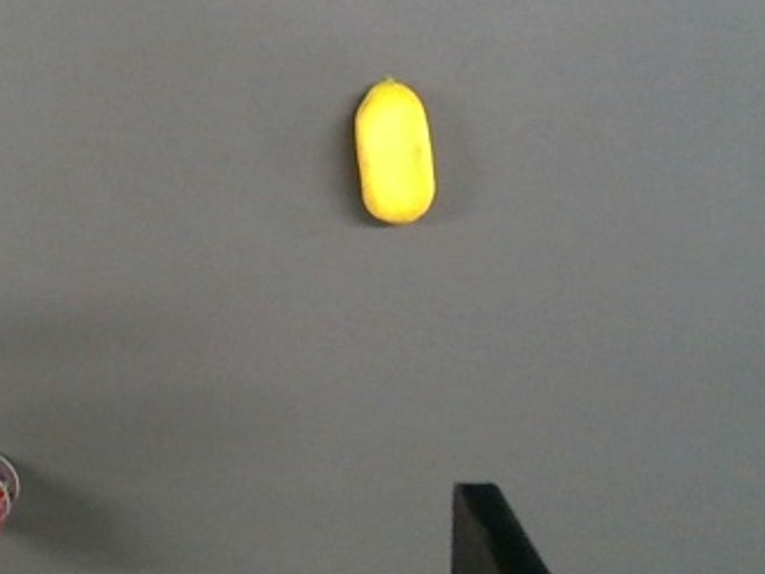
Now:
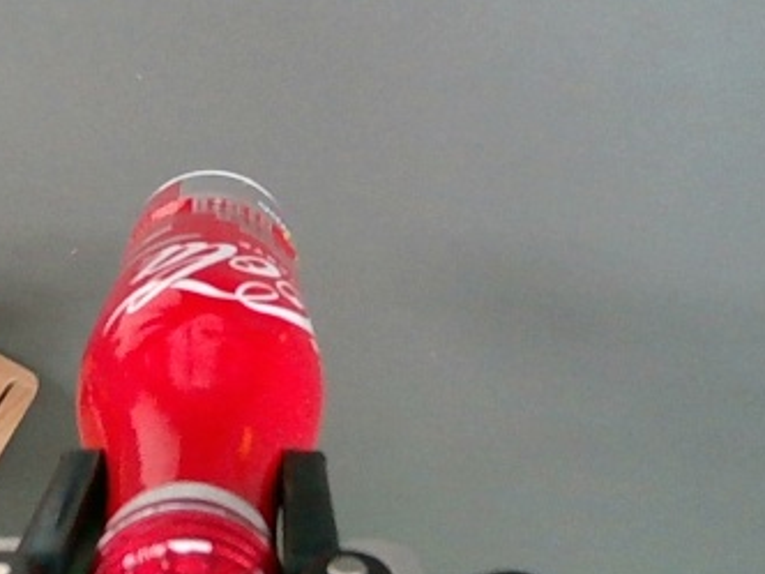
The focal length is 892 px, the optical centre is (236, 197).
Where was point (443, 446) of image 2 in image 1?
out of view
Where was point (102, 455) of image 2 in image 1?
on the gripper
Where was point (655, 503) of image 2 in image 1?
out of view
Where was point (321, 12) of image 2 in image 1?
[3, 292]
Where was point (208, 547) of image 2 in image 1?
out of view
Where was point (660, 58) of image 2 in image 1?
[302, 307]
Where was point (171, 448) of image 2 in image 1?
out of view
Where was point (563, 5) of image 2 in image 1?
[210, 270]
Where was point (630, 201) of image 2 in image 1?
[297, 428]
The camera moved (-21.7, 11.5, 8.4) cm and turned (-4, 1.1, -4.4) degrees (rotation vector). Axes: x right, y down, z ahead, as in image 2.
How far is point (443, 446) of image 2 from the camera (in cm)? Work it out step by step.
Same point in image 1: out of view, so can't triangulate
Depth by eye ≈ 56.8 cm
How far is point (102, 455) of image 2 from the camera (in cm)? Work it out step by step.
Same point in image 1: it moves with the camera, so can't triangulate
Depth by eye ≈ 14.7 cm
